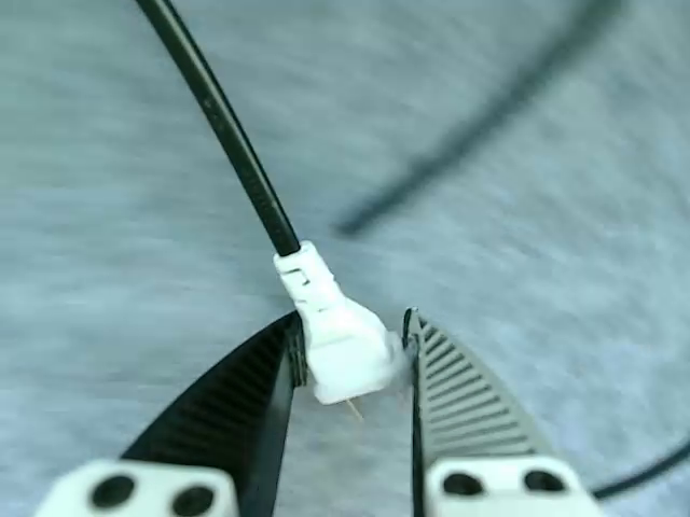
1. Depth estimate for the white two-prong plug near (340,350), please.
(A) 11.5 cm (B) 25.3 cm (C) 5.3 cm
(A) 11.5 cm
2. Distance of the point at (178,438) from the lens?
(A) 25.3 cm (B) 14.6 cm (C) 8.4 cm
(C) 8.4 cm
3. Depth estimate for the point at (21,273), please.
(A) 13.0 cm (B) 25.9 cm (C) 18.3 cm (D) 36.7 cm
(A) 13.0 cm
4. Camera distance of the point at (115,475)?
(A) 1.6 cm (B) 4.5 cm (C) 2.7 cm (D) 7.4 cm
(D) 7.4 cm
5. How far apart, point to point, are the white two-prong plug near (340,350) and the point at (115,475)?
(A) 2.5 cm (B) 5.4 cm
(B) 5.4 cm
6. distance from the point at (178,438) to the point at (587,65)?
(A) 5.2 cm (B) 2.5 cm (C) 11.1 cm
(C) 11.1 cm
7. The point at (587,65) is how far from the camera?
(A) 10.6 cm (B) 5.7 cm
(A) 10.6 cm
